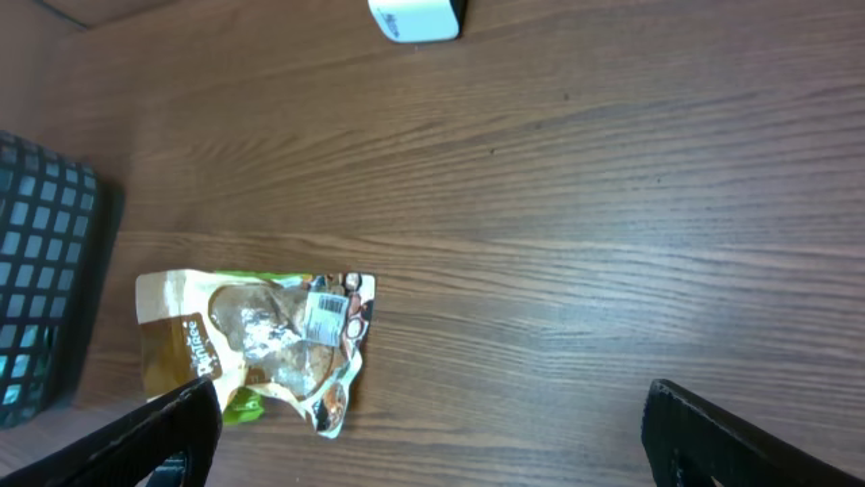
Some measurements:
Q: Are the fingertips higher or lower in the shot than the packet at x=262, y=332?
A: In the shot, the fingertips appear lower than the packet at x=262, y=332.
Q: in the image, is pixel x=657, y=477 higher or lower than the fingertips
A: In the image, pixel x=657, y=477 appears lower than the fingertips.
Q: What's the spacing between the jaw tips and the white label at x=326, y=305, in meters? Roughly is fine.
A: About 0.36 m straight-line.
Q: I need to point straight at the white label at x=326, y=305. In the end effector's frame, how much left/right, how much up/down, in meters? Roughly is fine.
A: It's 0.11 m to the left and 0.17 m down.
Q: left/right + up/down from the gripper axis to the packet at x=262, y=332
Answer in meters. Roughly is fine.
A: Aligning the claw with the packet at x=262, y=332 in the tool frame takes 0.17 m to the left and 0.20 m down.
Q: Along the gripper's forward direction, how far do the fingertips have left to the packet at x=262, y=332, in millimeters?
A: 291 mm forward.
